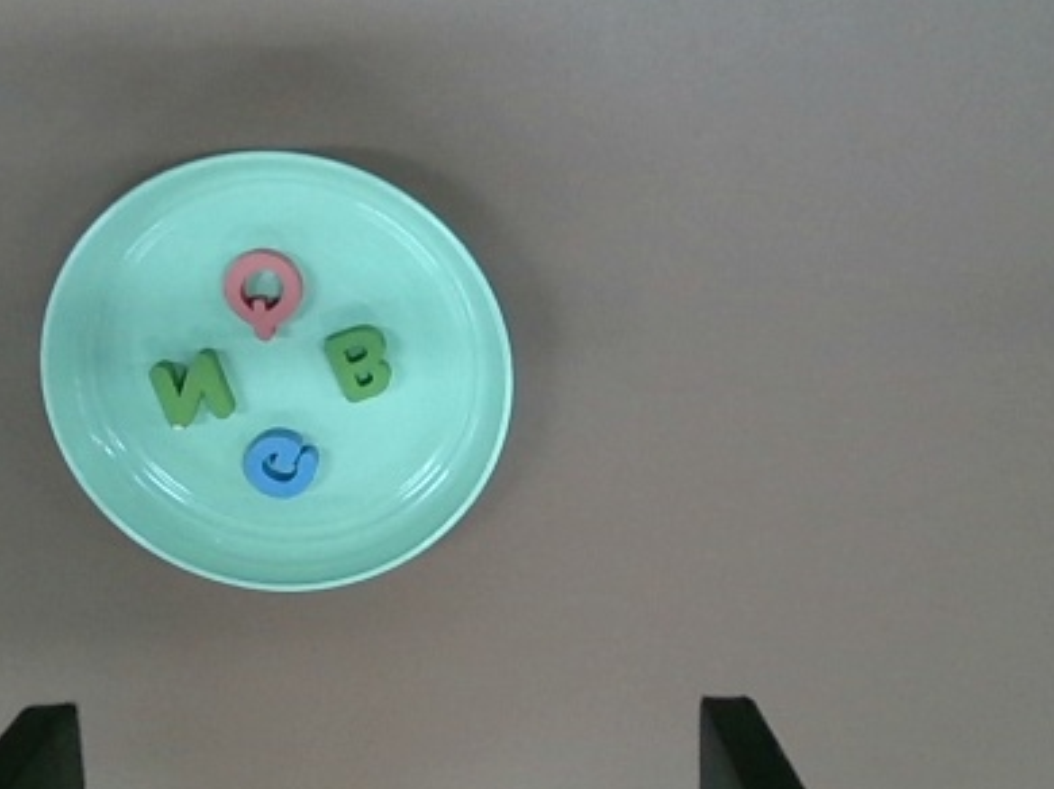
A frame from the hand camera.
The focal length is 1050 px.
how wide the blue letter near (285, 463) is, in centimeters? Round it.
approximately 3 cm
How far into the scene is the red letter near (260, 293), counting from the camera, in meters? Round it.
approximately 0.45 m
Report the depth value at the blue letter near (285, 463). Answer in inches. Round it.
approximately 19 in
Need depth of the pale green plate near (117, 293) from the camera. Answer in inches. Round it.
approximately 18 in
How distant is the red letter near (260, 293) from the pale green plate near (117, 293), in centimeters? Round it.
approximately 6 cm
